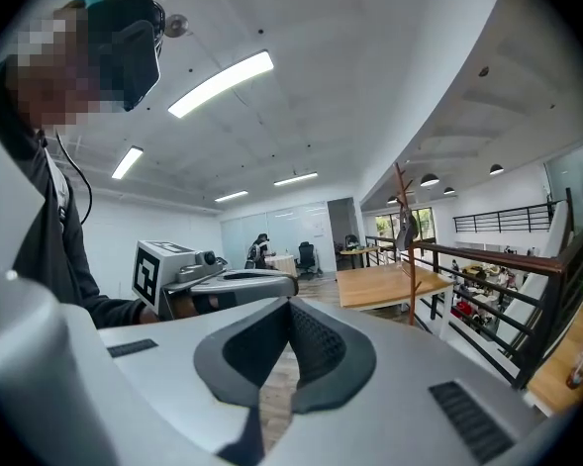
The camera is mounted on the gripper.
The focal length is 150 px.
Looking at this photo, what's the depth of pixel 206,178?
Roughly 441 cm
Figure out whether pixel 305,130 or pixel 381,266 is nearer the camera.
Pixel 381,266
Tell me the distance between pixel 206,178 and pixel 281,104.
Roughly 348 cm
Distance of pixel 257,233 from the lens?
Roughly 526 cm
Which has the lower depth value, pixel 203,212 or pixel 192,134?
Pixel 192,134
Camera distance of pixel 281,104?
Roughly 221 cm
